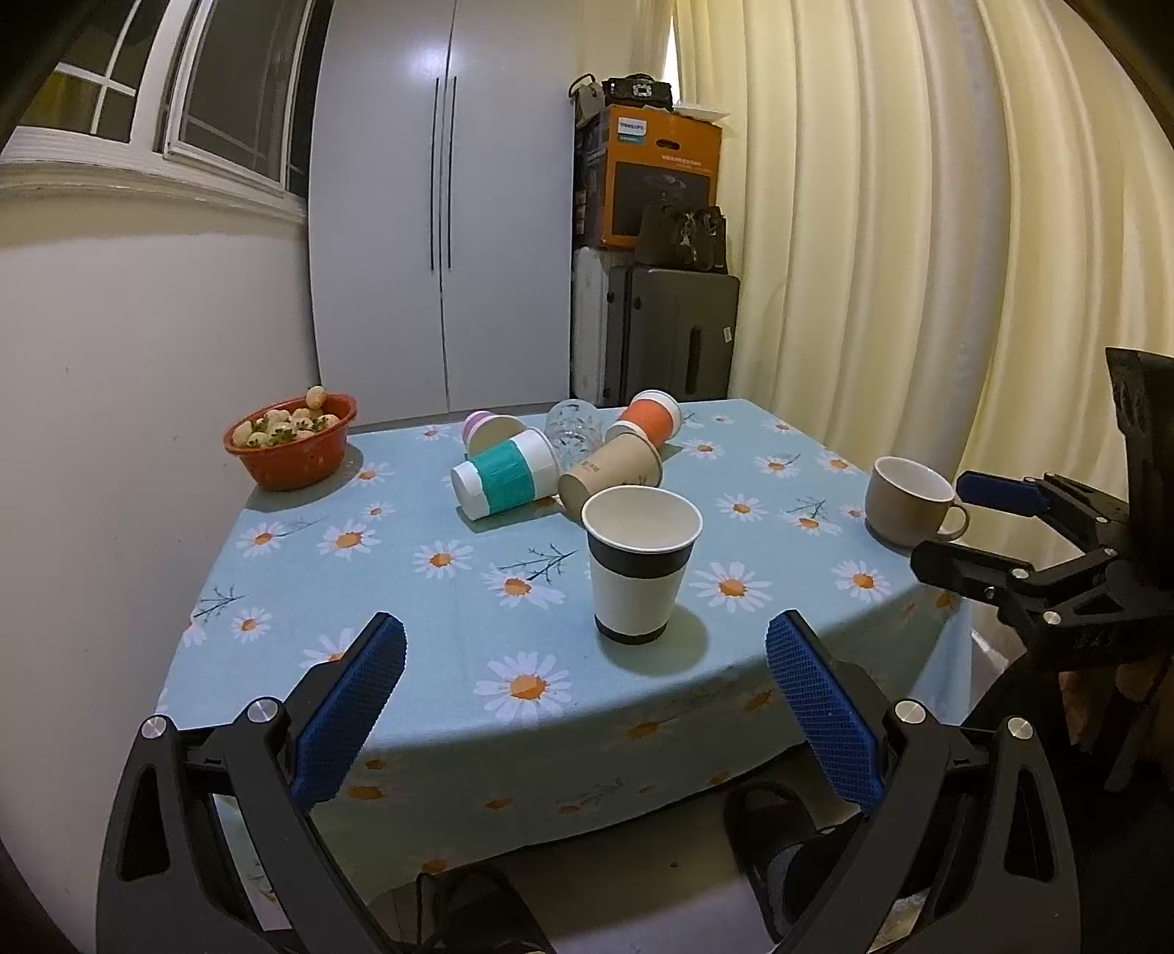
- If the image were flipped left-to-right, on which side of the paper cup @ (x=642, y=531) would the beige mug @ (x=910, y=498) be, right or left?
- Left
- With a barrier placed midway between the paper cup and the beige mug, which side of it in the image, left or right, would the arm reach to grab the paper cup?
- Left
